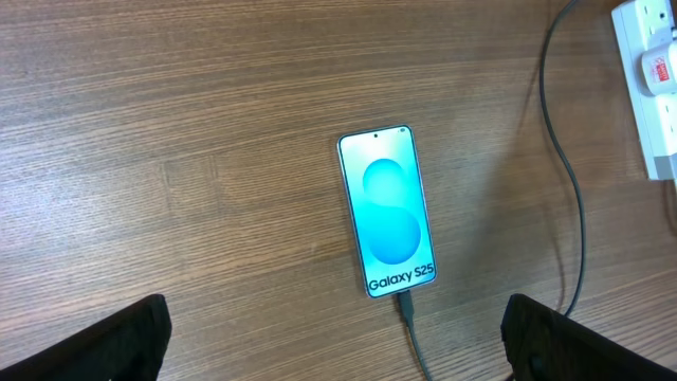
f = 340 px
From the fingertips, the distance to the phone @ (377, 151) comes to 21.9 cm.
